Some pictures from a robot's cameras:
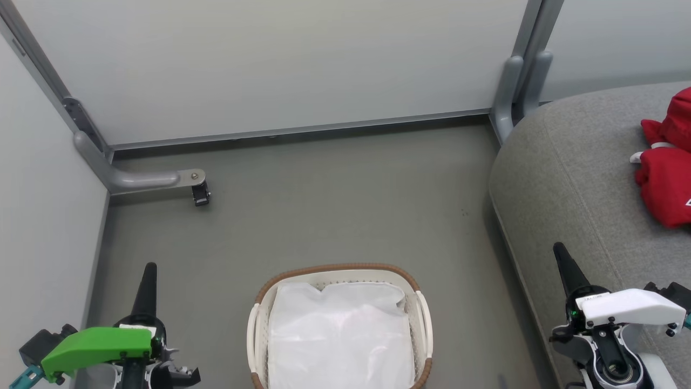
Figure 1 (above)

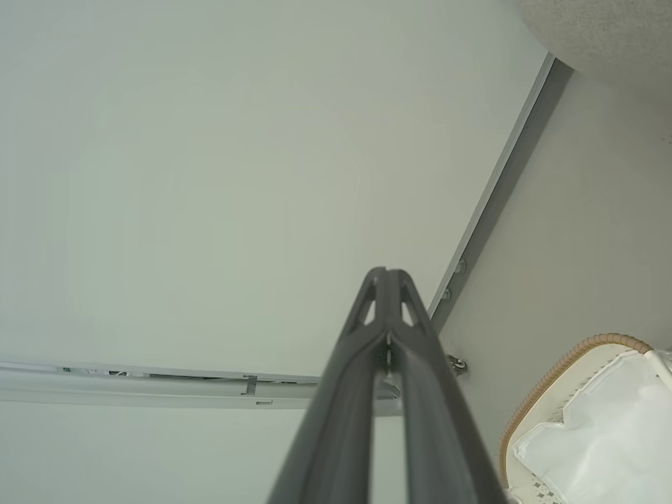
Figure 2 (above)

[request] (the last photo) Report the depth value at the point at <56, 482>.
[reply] I'd say 66.1 centimetres.
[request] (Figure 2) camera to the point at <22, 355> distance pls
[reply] It's roughly 86.6 centimetres from the lens.
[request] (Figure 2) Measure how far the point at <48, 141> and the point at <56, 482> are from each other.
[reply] Roughly 58.4 centimetres.
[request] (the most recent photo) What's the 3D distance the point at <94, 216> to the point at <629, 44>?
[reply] Around 80.4 centimetres.
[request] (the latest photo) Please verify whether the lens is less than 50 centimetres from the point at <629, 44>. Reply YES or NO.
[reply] YES.
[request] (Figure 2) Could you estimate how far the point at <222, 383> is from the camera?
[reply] I'd say 91.4 centimetres.
